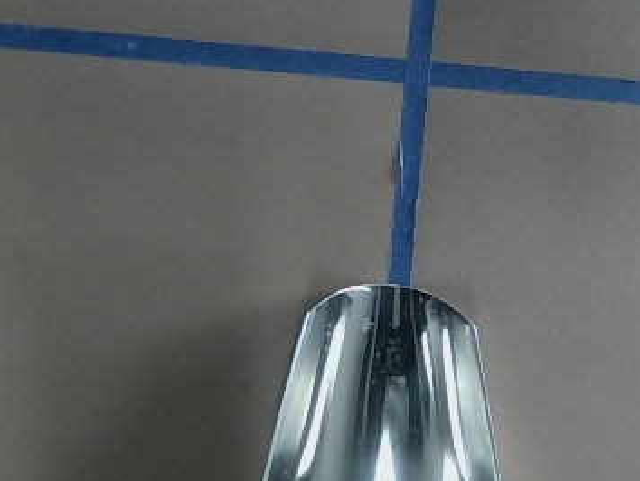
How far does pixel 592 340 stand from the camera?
348 mm

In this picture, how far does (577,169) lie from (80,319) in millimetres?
220

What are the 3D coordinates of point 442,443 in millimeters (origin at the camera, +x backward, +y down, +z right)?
(-333, 83, 49)

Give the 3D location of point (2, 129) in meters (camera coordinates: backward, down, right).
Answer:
(-0.366, -0.045, -0.130)

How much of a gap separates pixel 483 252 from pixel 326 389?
0.291ft

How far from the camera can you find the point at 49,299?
1.195 ft

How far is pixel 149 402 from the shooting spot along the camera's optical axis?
0.361m

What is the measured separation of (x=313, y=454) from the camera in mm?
330

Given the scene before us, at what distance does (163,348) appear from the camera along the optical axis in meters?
0.361

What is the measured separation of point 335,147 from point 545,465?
0.164 meters

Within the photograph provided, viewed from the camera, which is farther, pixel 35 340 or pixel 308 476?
pixel 35 340

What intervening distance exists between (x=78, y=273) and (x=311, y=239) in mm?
99

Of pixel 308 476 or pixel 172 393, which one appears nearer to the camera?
pixel 308 476

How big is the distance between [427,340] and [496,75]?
0.115 meters

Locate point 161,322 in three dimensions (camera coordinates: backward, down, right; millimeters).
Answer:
(-361, 35, -67)

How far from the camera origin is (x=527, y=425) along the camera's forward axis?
0.352 m

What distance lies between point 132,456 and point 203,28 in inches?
7.19

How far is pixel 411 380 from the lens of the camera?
0.338 m

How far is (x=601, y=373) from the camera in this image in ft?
1.142

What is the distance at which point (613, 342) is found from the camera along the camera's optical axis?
34.8cm
